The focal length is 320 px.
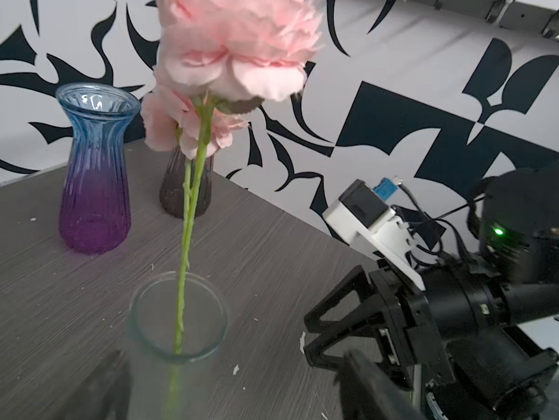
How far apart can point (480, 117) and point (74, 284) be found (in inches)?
27.82

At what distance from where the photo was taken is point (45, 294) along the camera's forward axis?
0.38 metres

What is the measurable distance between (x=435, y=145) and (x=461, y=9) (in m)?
0.22

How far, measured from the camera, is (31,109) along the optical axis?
52.5cm

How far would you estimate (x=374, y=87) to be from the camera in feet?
2.12

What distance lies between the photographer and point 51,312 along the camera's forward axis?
369 mm

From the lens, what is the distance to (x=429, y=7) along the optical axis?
1.877 ft

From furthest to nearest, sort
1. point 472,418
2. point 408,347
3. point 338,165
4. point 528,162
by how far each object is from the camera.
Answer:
point 338,165, point 528,162, point 472,418, point 408,347

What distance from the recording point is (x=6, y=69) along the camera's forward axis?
1.505ft

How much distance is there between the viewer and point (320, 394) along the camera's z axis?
0.43 metres

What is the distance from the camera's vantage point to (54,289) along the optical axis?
1.292ft

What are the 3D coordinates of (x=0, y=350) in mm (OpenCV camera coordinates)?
(-309, 145, 318)

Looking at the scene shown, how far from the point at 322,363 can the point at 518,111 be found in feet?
1.78

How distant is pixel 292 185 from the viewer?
0.79 meters

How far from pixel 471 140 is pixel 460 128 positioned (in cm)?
2.7

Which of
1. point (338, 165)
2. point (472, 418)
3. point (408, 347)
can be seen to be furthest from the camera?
point (338, 165)

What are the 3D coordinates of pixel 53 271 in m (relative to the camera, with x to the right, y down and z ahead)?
(-0.320, 0.081, 0.412)

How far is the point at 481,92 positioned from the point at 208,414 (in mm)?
628

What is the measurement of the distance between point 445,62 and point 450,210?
261mm

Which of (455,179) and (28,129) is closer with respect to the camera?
(28,129)

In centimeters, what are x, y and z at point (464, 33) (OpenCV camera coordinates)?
(30.4, -27.8, 57.1)

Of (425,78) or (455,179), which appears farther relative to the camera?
(455,179)

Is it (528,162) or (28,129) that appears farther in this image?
(528,162)
